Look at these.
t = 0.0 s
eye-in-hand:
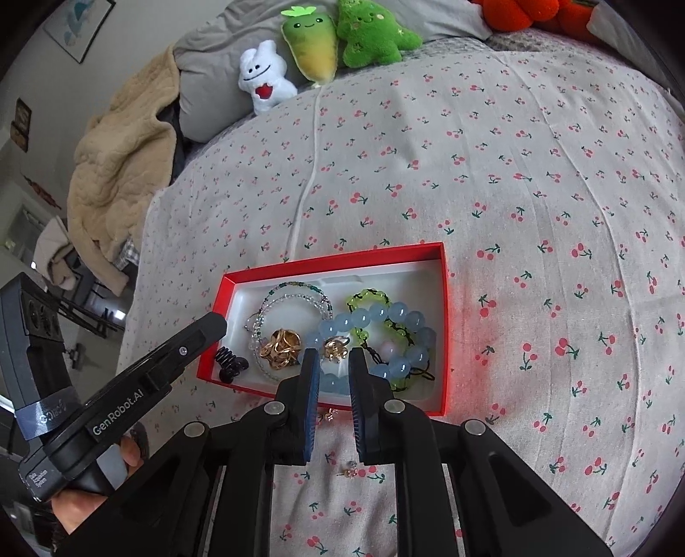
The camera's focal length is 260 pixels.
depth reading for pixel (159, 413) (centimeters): 26.6
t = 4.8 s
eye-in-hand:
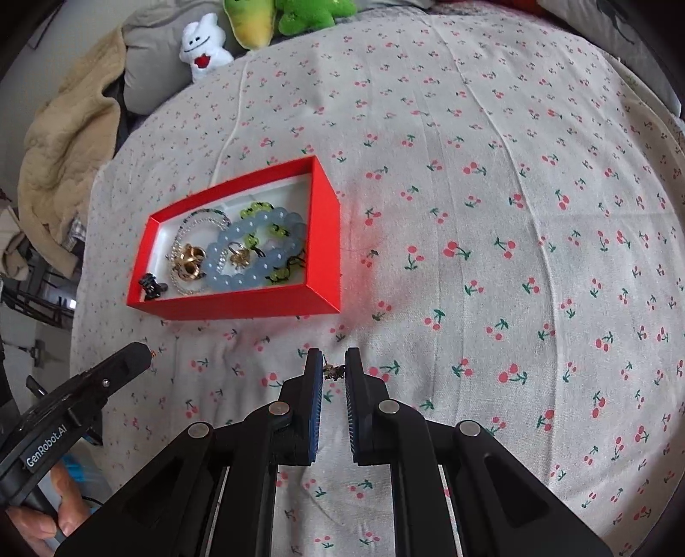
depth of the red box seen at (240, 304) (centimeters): 15.6
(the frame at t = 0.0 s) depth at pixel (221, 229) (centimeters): 35.3
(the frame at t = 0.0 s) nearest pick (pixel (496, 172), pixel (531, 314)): pixel (531, 314)
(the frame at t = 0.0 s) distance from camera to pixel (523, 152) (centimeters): 18.4
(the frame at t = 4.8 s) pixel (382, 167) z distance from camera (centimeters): 19.8
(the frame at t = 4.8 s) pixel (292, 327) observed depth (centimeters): 18.0
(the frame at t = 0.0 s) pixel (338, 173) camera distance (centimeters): 28.3
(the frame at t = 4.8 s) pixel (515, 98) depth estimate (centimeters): 17.4
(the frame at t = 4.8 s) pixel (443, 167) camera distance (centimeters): 17.9
